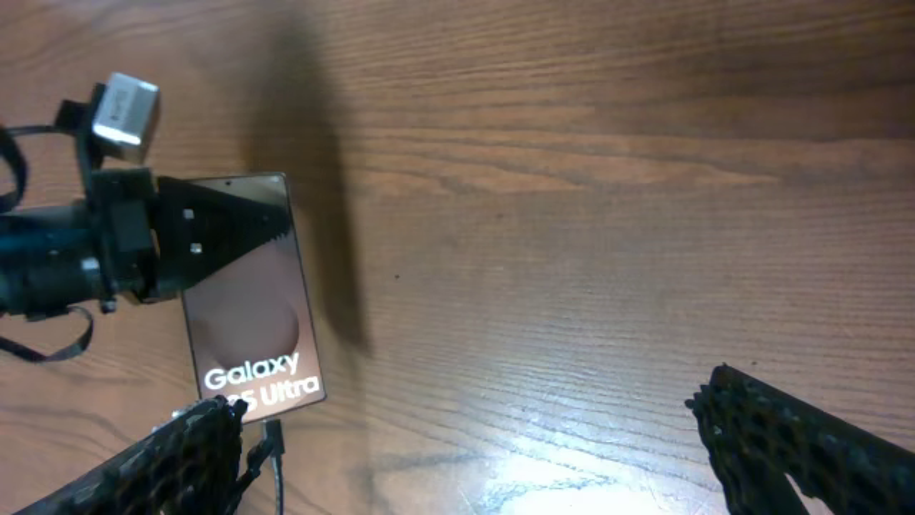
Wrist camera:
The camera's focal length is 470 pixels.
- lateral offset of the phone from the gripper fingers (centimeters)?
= left: 13.8
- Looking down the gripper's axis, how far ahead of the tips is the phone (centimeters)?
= 19.2
